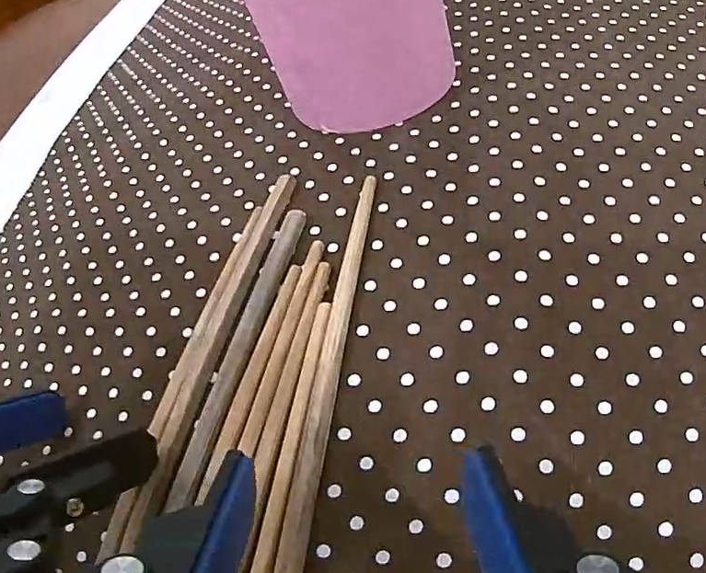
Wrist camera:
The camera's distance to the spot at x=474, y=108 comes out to 248 mm.
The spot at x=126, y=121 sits 333 mm from the camera.
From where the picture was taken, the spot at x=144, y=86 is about 358 mm away.
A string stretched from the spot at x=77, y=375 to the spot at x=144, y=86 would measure 225 mm.
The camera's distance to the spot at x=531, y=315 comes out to 182 mm.
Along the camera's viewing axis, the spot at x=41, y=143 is 368 mm out.
